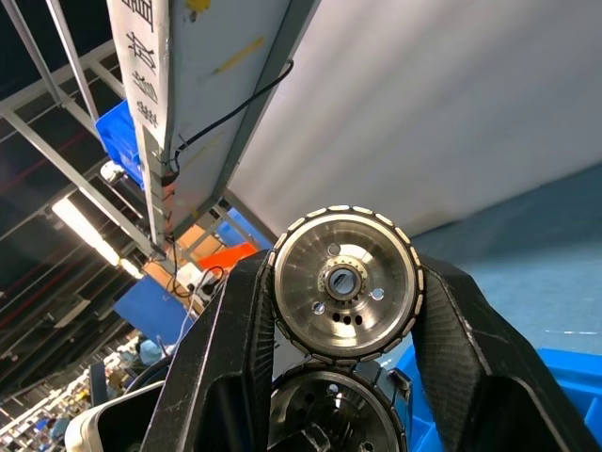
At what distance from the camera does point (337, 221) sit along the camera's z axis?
9.1 cm

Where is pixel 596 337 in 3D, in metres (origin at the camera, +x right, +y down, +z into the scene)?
(0.246, 0.091, 0.299)

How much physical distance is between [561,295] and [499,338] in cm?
37.7

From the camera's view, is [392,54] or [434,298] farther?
[392,54]

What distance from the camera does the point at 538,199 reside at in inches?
19.87

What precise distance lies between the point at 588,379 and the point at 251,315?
25.1 cm

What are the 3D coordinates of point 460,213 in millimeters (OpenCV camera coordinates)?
(313, -24, 703)

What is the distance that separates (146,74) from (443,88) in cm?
40.9

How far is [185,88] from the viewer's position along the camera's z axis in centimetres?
33.4

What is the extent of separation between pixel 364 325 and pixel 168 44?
9.77 inches

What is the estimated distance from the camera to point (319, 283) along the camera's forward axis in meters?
0.092

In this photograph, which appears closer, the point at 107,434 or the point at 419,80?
the point at 107,434

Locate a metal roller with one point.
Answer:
[345,281]

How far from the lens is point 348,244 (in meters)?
0.094

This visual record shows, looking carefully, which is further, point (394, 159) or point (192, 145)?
point (394, 159)

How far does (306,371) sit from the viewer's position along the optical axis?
92mm

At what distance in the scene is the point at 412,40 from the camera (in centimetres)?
50.8

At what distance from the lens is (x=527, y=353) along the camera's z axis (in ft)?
0.207
